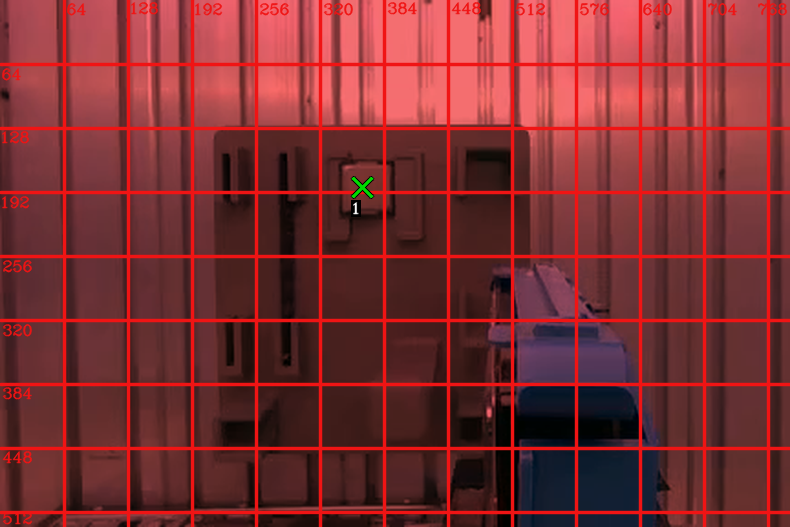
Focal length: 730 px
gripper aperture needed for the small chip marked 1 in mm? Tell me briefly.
Close to 33 millimeters.

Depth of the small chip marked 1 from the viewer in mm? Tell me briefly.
The small chip marked 1 sits about 471 millimeters away.

